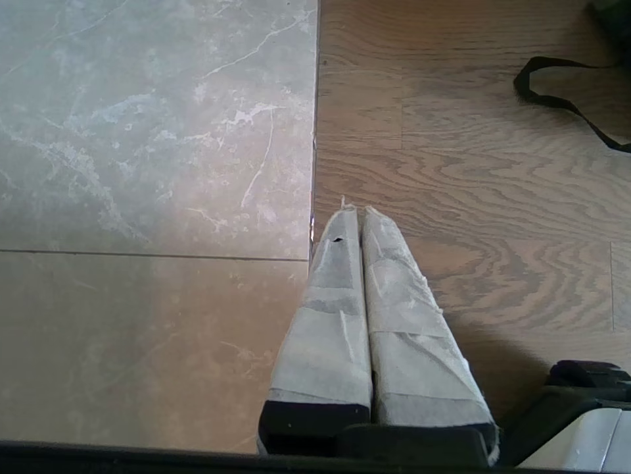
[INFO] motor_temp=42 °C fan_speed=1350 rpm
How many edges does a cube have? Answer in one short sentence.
A cube has twelve edges.

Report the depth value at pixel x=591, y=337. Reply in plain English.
It's roughly 0.596 metres from the lens.

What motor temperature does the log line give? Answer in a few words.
42 °C

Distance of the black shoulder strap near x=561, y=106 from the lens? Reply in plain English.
The depth is 0.632 metres.

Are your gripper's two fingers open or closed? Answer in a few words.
Closed, or nearly so

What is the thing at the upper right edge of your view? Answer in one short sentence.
It is a black strap looping out from something dark.

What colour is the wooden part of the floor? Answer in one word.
Brown

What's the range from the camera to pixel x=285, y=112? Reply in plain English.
Estimated at 0.643 metres.

